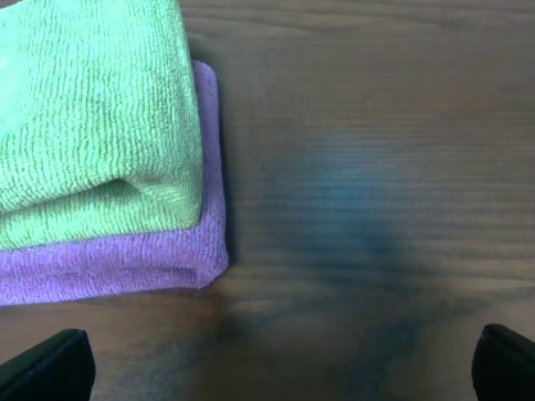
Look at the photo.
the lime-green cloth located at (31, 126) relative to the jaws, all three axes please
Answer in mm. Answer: 79 millimeters left; 34 millimeters up; 61 millimeters forward
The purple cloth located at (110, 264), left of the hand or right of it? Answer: left
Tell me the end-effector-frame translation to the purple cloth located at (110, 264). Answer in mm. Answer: 66 millimeters left; 26 millimeters down; 69 millimeters forward
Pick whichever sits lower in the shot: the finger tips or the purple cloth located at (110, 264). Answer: the finger tips
